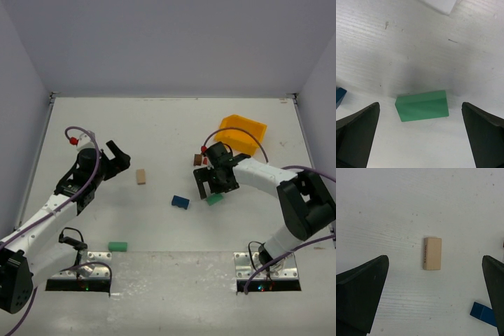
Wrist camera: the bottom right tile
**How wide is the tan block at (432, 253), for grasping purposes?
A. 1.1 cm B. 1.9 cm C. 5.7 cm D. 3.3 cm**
D

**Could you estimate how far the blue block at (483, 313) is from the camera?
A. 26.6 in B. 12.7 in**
B

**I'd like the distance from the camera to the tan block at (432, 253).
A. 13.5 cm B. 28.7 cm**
B

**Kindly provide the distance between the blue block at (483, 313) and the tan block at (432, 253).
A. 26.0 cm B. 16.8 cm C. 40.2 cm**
B

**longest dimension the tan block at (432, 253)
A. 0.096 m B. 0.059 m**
B

